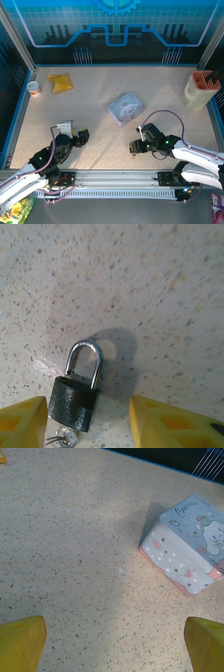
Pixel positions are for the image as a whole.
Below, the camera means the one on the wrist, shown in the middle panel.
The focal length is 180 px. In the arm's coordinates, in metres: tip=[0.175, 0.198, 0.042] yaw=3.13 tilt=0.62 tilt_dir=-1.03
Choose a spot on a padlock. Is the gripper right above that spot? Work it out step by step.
Padlock: at (74, 403)
Spot straight below the gripper: (104, 392)
Error right in the picture: about -0.015 m
Error up in the picture: about -0.005 m
Picture right, in the arm's axes = (cos(yaw), sin(yaw)) = (cos(3.13), sin(3.13)) = (-1.000, 0.012)
Picture up, in the arm's axes = (-sin(yaw), cos(yaw)) = (-0.012, -1.000)
Move = error right * picture right + error up * picture up = -0.015 * (-1.000, 0.012) + (-0.005) * (-0.012, -1.000) = (0.015, 0.005) m
New position = tip + move = (0.175, 0.198) + (0.015, 0.005) = (0.190, 0.203) m
Distance to move = sqrt(0.015^2 + 0.005^2) = 0.016 m
Lined up (within 0.02 m)? 0.016 < 0.02, so yes
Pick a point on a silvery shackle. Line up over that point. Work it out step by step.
Silvery shackle: at (85, 357)
Spot straight below the gripper: (104, 392)
Error right in the picture: about -0.013 m
Error up in the picture: about 0.023 m
Picture right, in the arm's axes = (cos(yaw), sin(yaw)) = (cos(3.13), sin(3.13)) = (-1.000, 0.012)
Picture up, in the arm's axes = (-sin(yaw), cos(yaw)) = (-0.012, -1.000)
Move = error right * picture right + error up * picture up = -0.013 * (-1.000, 0.012) + 0.023 * (-0.012, -1.000) = (0.013, -0.023) m
New position = tip + move = (0.175, 0.198) + (0.013, -0.023) = (0.188, 0.175) m
Distance to move = sqrt(0.013^2 + (-0.023)^2) = 0.026 m
Lined up already (within 0.02 m)? 0.026 >= 0.02, so no
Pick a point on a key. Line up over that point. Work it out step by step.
Key: at (68, 440)
Spot straight below the gripper: (104, 392)
Error right in the picture: about -0.028 m
Error up in the picture: about -0.037 m
Picture right, in the arm's axes = (cos(yaw), sin(yaw)) = (cos(3.13), sin(3.13)) = (-1.000, 0.012)
Picture up, in the arm's axes = (-sin(yaw), cos(yaw)) = (-0.012, -1.000)
Move = error right * picture right + error up * picture up = -0.028 * (-1.000, 0.012) + (-0.037) * (-0.012, -1.000) = (0.028, 0.037) m
New position = tip + move = (0.175, 0.198) + (0.028, 0.037) = (0.203, 0.235) m
Distance to move = sqrt(0.028^2 + 0.037^2) = 0.046 m
Lined up already (within 0.02 m)? 0.046 >= 0.02, so no
